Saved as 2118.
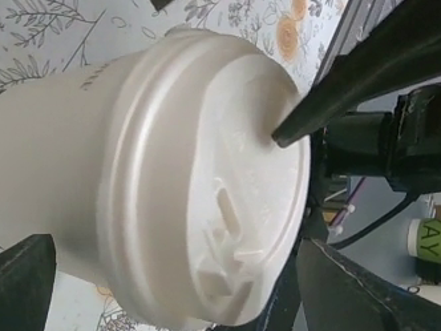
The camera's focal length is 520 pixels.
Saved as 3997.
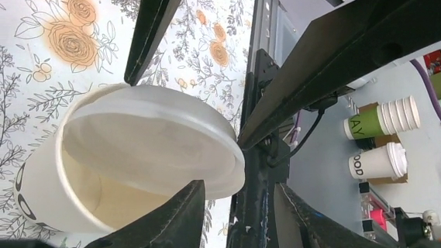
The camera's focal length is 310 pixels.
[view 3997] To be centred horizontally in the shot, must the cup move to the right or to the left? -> left
